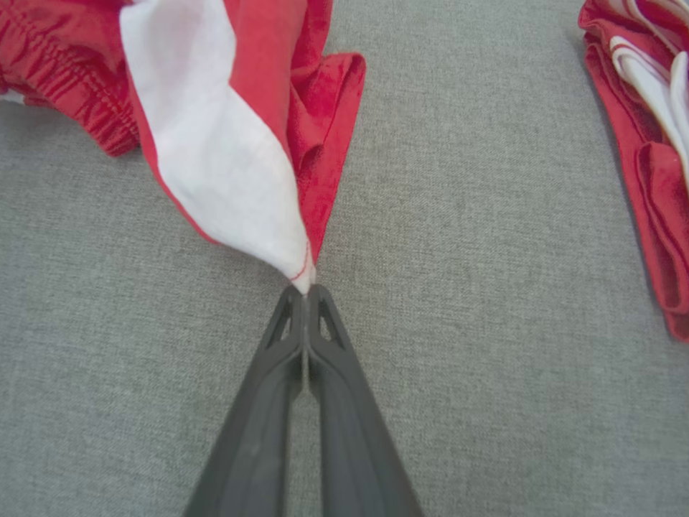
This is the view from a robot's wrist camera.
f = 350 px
Give me the depth of the surface at (458, 313).
=> 0.131 meters
Give me the depth of the surface at (51, 90).
=> 0.111 meters
Give me the depth of the surface at (29, 289).
=> 0.121 meters
Give me the depth of the surface at (552, 318).
=> 0.133 meters
Give me the depth of the surface at (52, 315).
=> 0.119 meters
Give me the depth of the surface at (405, 22).
=> 0.199 meters
